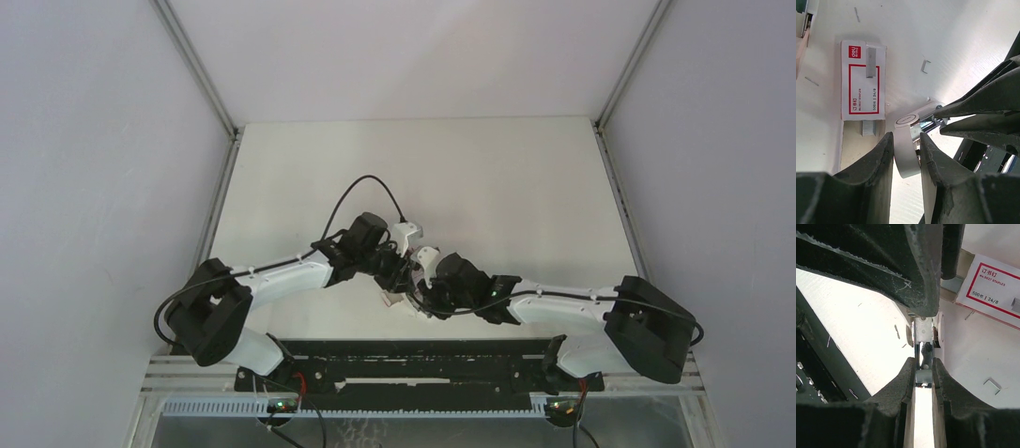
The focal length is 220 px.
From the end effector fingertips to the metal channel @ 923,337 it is 2 cm.
